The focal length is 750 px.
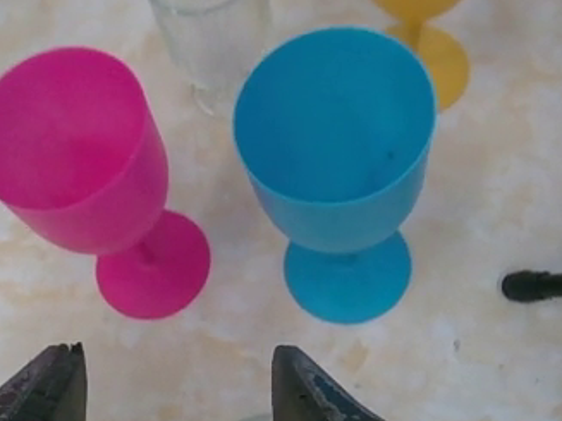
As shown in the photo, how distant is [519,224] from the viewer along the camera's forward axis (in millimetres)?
457

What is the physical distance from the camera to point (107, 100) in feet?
1.15

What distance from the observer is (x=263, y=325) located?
44.2cm

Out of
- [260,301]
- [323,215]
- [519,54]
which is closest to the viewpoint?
[323,215]

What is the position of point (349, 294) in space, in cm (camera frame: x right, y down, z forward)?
(3.9, 5.0, 44.1)

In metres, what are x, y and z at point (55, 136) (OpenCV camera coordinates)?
(-0.112, -0.037, 0.363)

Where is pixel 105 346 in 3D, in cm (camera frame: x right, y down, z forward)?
(-10.8, 8.3, 44.5)

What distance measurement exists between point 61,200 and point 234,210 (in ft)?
0.46

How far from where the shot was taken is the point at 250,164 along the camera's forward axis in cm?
31.4

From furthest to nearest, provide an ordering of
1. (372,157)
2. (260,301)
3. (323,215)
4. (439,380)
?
1. (260,301)
2. (439,380)
3. (372,157)
4. (323,215)

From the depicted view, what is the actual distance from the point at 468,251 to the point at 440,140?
0.08 meters

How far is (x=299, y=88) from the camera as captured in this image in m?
0.34

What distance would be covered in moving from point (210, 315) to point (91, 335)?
75mm

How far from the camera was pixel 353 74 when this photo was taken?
341mm

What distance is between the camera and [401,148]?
0.35 m

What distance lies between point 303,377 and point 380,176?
26.6cm

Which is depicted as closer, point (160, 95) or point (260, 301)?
point (260, 301)

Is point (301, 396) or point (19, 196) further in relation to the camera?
point (19, 196)

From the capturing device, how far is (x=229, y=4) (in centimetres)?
40.2

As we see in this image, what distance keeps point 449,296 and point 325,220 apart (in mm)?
166

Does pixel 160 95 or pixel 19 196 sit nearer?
pixel 19 196

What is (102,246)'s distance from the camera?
347 millimetres

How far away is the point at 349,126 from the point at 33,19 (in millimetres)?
321
